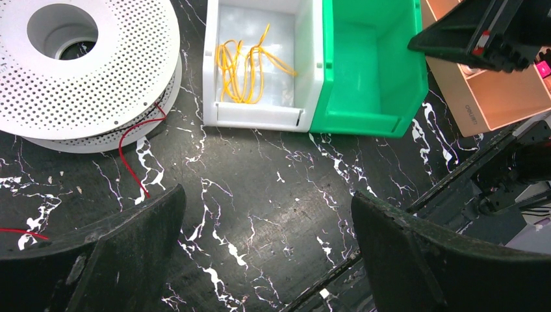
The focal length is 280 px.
Q1. Should the TCP slide left or right to align with the white perforated spool at (69, 99)? Tell me briefly.
A1. Left!

Q2. to reach the green bin at (375, 86) do the jaws go right? Return a boolean.
A2. True

Q3. Tell me if the white bin at (238, 17) is further right than the fingers. Return a boolean.
A3. False

Q4. How far does the white perforated spool at (69, 99) lie from the point of view of this shot? Tell me briefly.
A4. Approximately 9.5 in.

Q5. Along the gripper's axis, how far is the white bin at (238, 17) ahead of the jaws? Tell me briefly.
A5. Something like 11.6 in.

